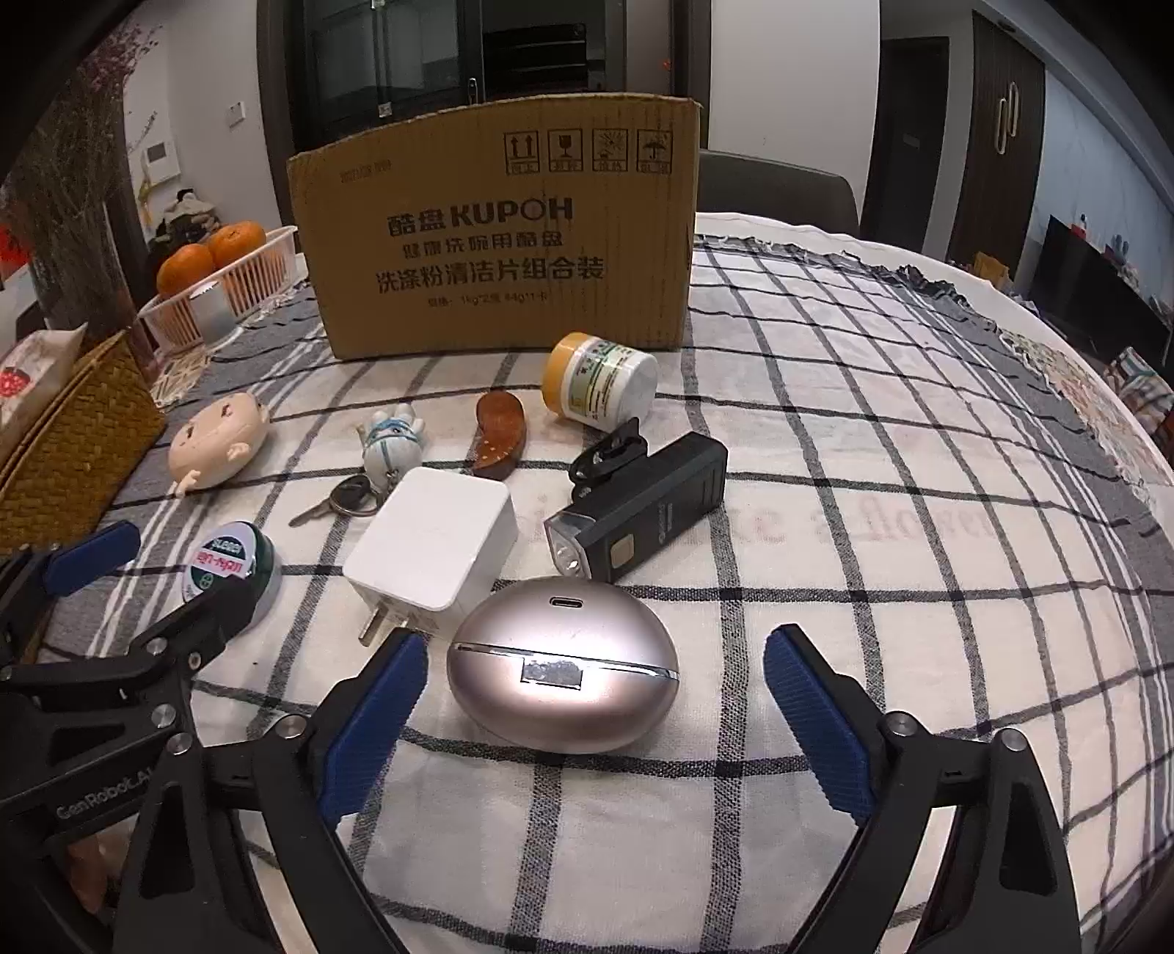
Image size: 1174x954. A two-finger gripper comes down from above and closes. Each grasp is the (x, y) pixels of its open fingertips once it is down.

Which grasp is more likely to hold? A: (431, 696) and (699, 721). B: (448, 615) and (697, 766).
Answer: A

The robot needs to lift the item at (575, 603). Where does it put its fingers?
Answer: [[421, 695], [711, 675]]

